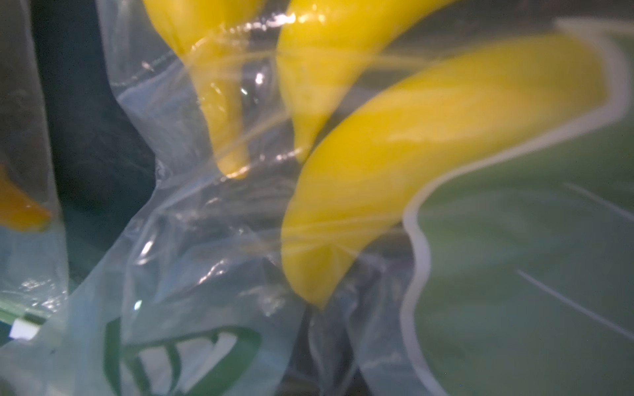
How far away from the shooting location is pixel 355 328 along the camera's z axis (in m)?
0.102

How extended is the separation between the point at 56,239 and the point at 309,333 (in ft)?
0.497

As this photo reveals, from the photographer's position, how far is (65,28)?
0.093 m

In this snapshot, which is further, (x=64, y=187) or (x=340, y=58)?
(x=64, y=187)

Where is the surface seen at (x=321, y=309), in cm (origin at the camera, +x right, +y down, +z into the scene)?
(0.3, 5.4, 10.5)

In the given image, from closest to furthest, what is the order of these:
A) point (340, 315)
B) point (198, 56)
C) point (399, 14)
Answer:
point (399, 14), point (198, 56), point (340, 315)

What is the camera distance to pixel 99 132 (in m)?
0.106

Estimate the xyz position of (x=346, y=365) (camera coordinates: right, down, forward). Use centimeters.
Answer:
(0.9, 4.6, 6.2)

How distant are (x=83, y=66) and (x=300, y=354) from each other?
140 mm

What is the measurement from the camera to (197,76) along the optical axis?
84mm

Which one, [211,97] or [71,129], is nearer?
[211,97]

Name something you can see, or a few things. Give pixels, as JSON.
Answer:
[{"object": "banana", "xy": [445, 137]}]

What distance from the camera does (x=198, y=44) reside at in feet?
0.260

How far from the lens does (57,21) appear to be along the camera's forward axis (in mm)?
93

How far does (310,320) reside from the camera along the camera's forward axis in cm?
7.8

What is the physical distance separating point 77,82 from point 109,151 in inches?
1.19

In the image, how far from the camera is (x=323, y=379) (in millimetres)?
98

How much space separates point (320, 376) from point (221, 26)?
134 mm
